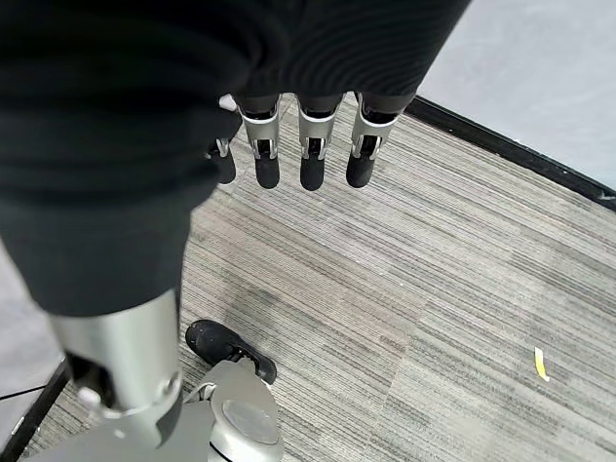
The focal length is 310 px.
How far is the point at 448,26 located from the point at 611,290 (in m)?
0.860

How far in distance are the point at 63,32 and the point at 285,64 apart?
0.045m

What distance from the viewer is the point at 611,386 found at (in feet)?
1.991

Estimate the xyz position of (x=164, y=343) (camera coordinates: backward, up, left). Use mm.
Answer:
(-73, -28, 36)

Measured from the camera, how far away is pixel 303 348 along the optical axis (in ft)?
1.909

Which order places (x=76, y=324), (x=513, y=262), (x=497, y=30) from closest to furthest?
(x=76, y=324) → (x=497, y=30) → (x=513, y=262)

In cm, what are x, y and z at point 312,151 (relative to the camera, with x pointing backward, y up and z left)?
(-16.4, 4.2, -0.2)

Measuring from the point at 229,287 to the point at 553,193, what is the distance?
28.86 inches

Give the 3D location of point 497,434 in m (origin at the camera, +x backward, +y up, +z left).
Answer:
(-0.567, -0.377, -0.350)

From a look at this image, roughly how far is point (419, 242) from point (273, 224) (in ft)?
1.021

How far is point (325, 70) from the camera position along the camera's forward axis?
0.078m

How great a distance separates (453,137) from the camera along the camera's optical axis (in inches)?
28.75

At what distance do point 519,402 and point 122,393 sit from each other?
74.1 cm

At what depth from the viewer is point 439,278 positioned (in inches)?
25.25

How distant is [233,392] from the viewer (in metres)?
0.312

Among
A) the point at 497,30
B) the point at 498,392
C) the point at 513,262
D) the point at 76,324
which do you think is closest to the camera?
the point at 76,324

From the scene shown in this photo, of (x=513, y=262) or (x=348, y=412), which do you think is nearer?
(x=348, y=412)

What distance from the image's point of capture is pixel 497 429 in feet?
1.869

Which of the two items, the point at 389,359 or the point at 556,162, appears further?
the point at 556,162

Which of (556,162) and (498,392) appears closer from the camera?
(498,392)

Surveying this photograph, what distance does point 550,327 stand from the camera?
0.631m

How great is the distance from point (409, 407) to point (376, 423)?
0.226 ft

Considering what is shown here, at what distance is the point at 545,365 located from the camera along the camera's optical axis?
0.608 meters
